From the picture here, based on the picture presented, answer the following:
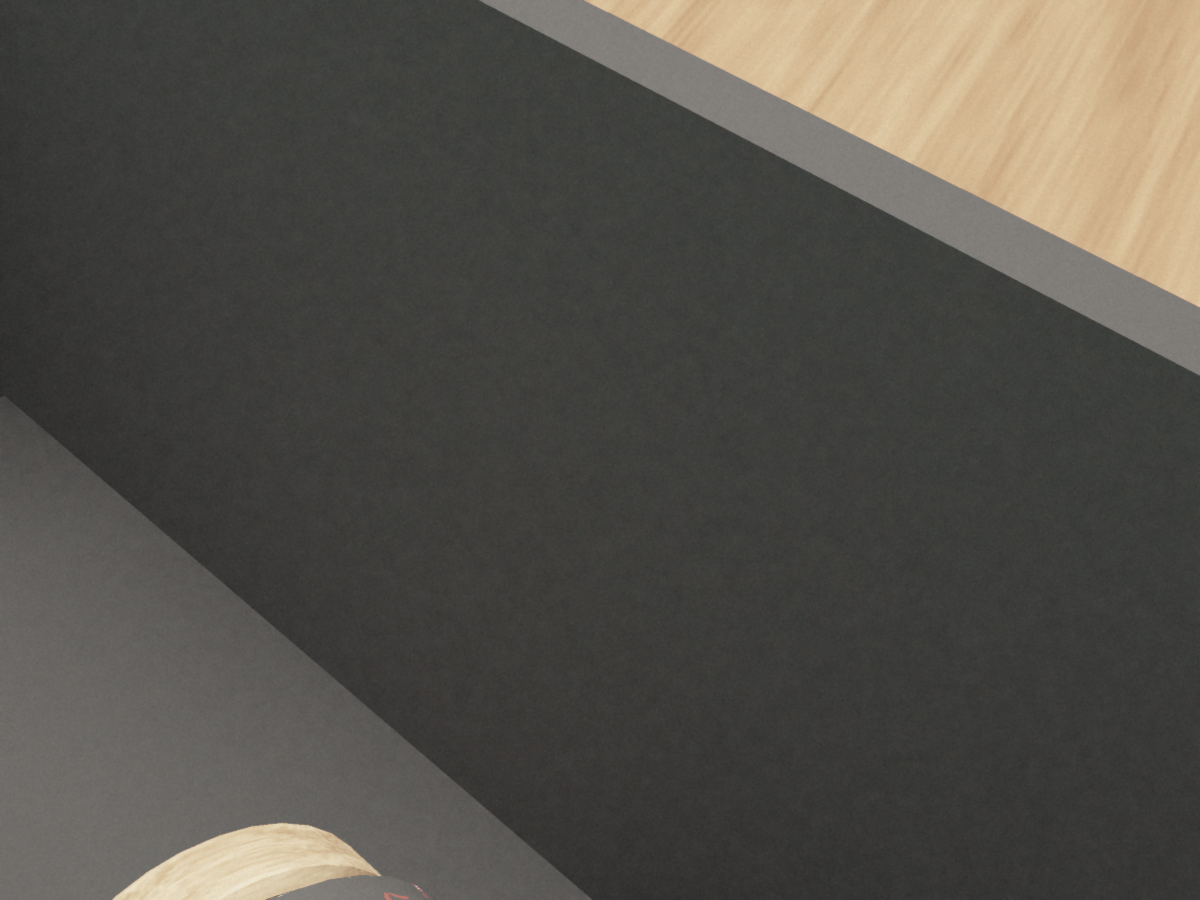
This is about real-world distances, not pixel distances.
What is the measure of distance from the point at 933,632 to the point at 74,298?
0.241 m

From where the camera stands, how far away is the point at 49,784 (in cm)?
43.8

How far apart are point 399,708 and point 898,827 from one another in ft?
0.456

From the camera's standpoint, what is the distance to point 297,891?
0.322m

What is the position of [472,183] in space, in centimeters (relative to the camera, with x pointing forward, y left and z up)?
(34.4, 1.9, 3.9)

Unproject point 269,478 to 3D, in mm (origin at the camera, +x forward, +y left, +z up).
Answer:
(444, 63, -5)

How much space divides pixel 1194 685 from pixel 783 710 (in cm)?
8.2

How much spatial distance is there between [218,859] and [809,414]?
0.106m

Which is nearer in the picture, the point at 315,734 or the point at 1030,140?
the point at 315,734

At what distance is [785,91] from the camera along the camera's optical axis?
65.5cm

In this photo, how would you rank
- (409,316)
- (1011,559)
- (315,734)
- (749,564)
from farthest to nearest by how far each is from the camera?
(315,734)
(409,316)
(749,564)
(1011,559)

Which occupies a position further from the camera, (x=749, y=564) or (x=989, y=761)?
(x=749, y=564)

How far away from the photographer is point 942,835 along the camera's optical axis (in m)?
0.320

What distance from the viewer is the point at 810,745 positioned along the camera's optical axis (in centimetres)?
33.7

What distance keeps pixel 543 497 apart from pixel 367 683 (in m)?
0.097

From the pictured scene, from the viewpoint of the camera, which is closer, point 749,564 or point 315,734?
point 749,564

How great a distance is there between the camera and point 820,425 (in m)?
0.303

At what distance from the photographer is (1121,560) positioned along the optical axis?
0.269 meters

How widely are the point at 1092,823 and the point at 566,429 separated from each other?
10.2 centimetres

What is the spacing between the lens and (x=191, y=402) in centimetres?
45.7

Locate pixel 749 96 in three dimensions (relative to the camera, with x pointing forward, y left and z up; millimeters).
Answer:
(299, -19, 45)

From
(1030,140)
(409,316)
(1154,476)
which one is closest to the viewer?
(1154,476)

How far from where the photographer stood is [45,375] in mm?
513
